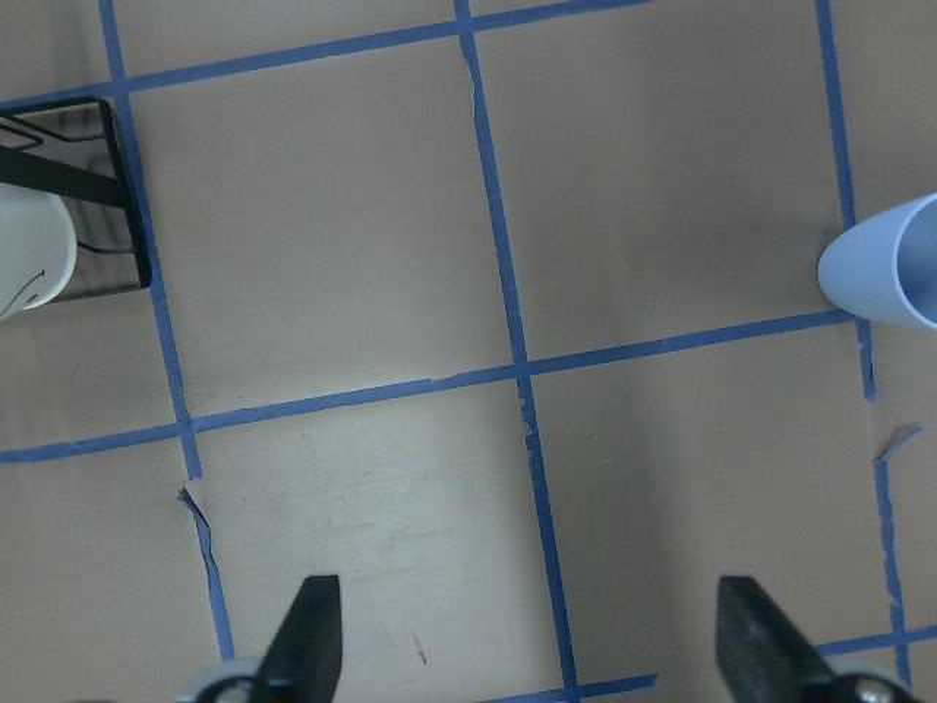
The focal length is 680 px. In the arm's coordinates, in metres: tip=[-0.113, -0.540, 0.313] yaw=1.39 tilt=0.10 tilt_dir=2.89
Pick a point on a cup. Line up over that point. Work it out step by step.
Cup: at (880, 264)
Spot straight below the gripper: (491, 428)
Offset right in the picture ≈ 0.222 m
Offset up in the picture ≈ 0.100 m
Picture right, in the arm's axes = (cos(yaw), sin(yaw)) = (cos(1.39), sin(1.39)) = (0.180, 0.984)
Picture up, in the arm's axes = (-sin(yaw), cos(yaw)) = (-0.984, 0.180)
Move = offset right × picture right + offset up × picture up = 0.222 × (0.180, 0.984) + 0.100 × (-0.984, 0.180) = (-0.058, 0.236) m
New position = tip + move = (-0.113, -0.540) + (-0.058, 0.236) = (-0.171, -0.304) m
Length of the move = √((-0.058)² + 0.236²) = 0.243 m
Lined up before the move (within 0.02 m)? 0.243 ≥ 0.02, so no
